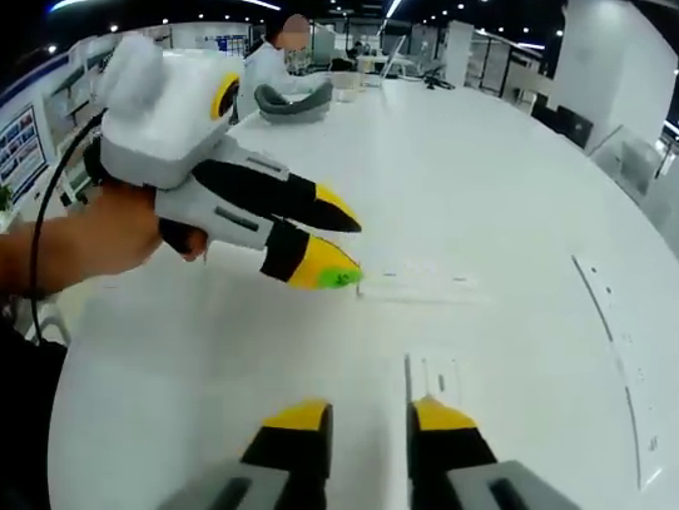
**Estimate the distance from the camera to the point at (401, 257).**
Close to 23.2 centimetres.

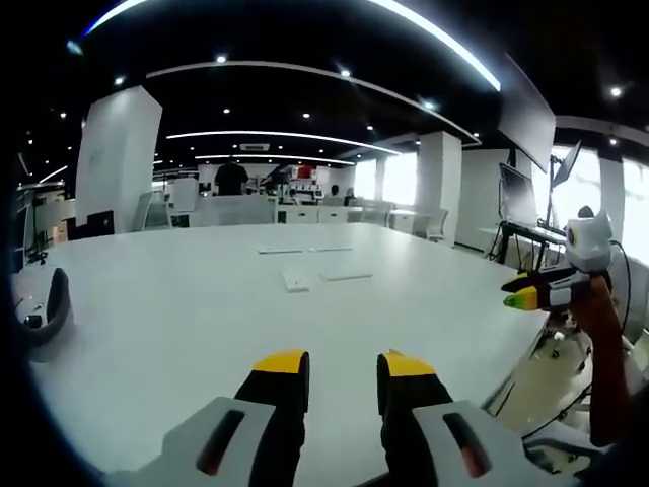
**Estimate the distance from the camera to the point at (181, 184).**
Close to 188.7 centimetres.

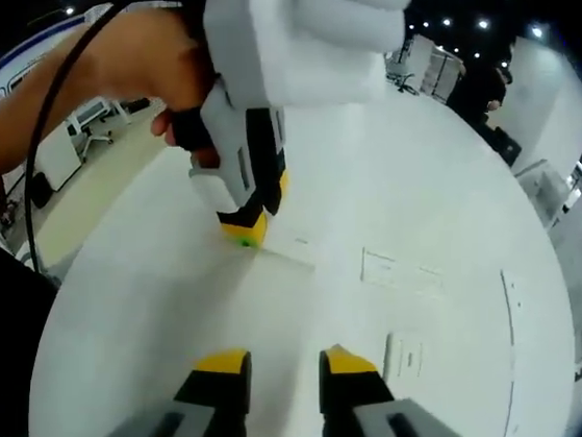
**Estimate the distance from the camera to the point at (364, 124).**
Close to 44.9 centimetres.

